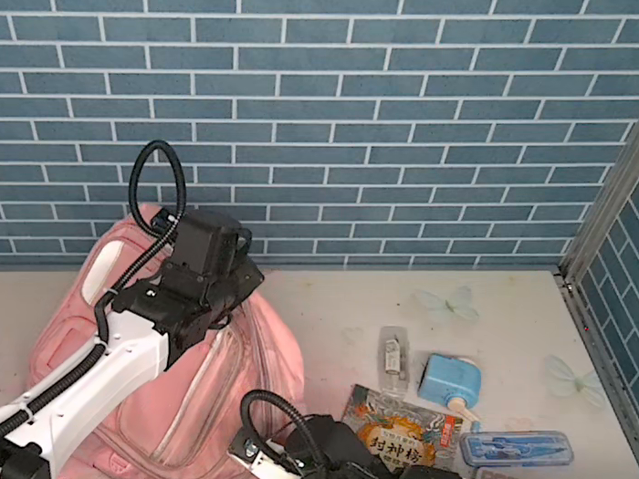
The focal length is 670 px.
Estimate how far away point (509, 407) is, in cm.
105.2
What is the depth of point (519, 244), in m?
1.245
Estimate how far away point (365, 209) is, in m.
1.173
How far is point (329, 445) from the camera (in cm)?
62.1
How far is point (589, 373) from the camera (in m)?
1.104
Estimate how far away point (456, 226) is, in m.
1.214
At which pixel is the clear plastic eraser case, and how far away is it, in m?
(395, 341), 1.116 m
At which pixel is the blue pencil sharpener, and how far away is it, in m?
(445, 378), 1.025 m
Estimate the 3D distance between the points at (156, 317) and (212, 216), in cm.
14.0
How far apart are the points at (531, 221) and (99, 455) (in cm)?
85.0
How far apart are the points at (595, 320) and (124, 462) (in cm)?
88.6
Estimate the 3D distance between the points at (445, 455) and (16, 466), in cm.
69.5
